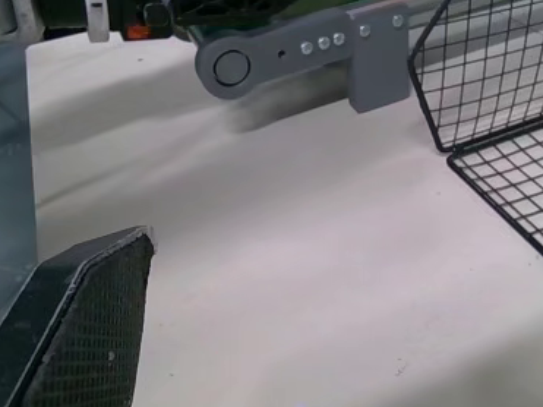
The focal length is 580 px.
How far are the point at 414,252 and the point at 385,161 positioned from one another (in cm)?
7.7

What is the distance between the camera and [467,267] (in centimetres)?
26.3

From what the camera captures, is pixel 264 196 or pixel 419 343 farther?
pixel 264 196

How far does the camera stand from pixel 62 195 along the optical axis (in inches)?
14.07

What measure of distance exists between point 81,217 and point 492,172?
0.765ft

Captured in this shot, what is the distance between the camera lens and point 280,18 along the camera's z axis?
1.138ft

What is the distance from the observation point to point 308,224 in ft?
0.993

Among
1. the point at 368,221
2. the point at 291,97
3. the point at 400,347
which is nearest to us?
the point at 400,347

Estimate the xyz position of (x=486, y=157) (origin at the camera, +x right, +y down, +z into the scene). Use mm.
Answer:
(124, -27, 326)

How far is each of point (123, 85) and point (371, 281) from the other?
0.287m

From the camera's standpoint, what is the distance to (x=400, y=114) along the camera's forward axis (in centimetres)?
37.3

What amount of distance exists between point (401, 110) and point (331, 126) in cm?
4.8

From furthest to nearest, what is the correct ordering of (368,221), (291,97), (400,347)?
(291,97), (368,221), (400,347)

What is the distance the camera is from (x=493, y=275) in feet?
0.840

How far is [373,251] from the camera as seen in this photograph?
280 mm

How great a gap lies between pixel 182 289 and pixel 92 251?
0.200 m

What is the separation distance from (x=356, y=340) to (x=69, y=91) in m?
0.336

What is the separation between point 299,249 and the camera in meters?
0.288

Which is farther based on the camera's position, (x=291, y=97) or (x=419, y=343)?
(x=291, y=97)

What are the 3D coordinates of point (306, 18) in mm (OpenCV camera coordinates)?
(21, -110, 345)

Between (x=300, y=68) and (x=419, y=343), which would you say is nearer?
(x=419, y=343)

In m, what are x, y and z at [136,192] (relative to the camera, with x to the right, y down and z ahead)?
(-0.079, -0.006, 0.347)

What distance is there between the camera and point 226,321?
0.259m
